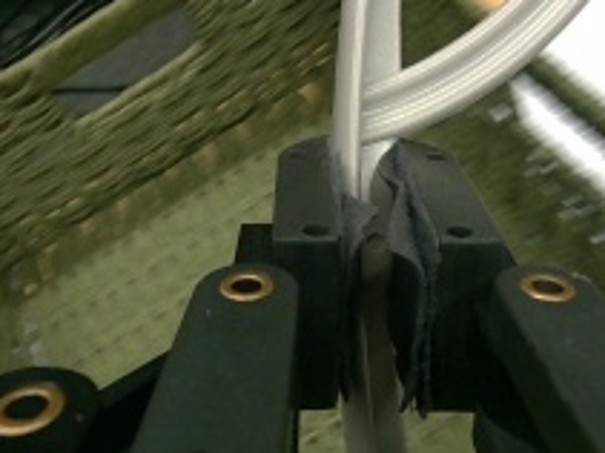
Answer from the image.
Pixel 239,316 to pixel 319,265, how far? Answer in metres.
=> About 0.016 metres
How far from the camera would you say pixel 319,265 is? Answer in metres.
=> About 0.084 metres
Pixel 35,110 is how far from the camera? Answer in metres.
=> About 0.324 metres
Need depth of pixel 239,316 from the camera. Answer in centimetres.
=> About 7.2 centimetres
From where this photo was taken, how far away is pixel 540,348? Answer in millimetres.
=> About 67 millimetres
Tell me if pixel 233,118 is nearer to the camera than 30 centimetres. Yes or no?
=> No
